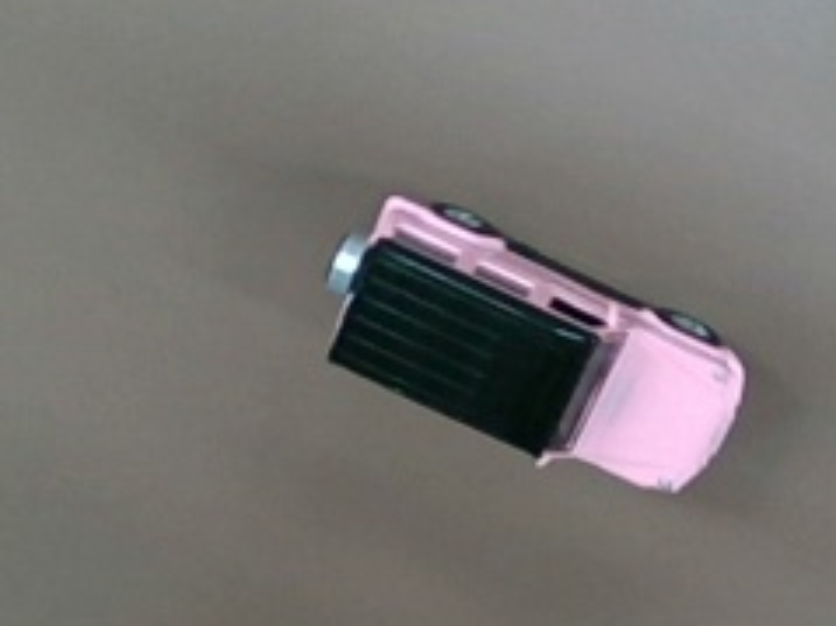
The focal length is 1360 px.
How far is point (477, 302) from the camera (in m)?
0.39
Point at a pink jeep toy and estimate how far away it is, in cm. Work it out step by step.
Pixel: (459, 316)
Opposite edges: (334, 256), (723, 439)
Apparent size = sqrt((723 - 334)**2 + (439 - 256)**2) = 430 px
Actual size ~ 13.0 cm
Depth = focal length * actual size / apparent size = 1360 * 13.0 / 430 = 41.1 cm
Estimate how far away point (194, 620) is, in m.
0.49
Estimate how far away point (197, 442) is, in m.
0.47
